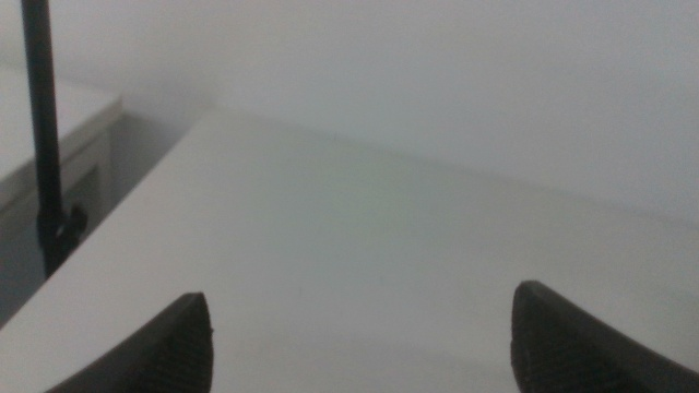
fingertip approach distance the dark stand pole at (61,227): 29 centimetres.
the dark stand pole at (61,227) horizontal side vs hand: Left.
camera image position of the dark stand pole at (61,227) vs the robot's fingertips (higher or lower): Higher.
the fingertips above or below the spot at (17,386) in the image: Above.
